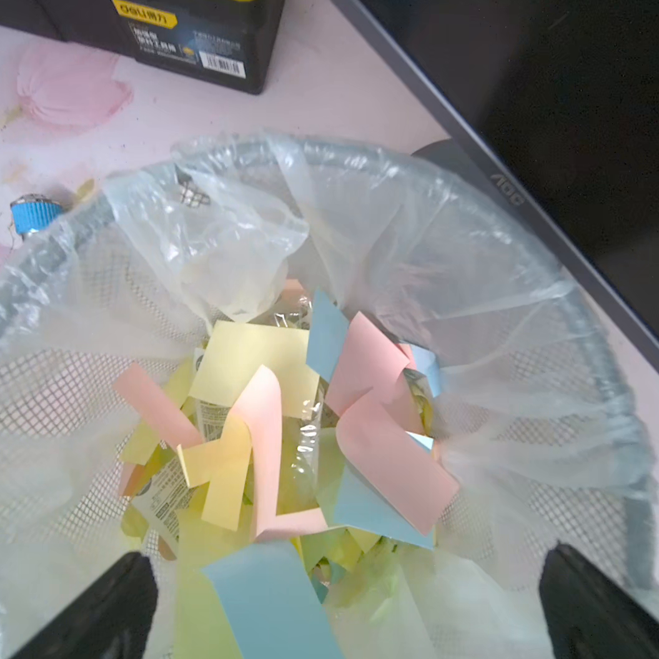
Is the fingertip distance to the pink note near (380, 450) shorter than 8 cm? no
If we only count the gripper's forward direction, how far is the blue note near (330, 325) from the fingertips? I'd say 17.4 cm.
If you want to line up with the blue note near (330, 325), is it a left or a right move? Hmm, left.
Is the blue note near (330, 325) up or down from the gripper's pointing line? In the tool frame, pointing straight at the blue note near (330, 325) requires the gripper to move down.
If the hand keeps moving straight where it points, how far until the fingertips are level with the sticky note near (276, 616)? 5.2 cm or so.
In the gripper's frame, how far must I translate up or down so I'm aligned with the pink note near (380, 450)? The up/down offset of the pink note near (380, 450) from the tool axis, in the gripper's own frame, is 8.0 cm down.
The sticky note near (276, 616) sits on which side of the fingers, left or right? Left, no doubt.
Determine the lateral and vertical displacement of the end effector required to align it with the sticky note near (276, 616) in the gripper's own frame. Move the gripper 3.1 cm to the left and 10.3 cm down.
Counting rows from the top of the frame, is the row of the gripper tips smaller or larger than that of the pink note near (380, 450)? The row number is larger for the gripper tips.
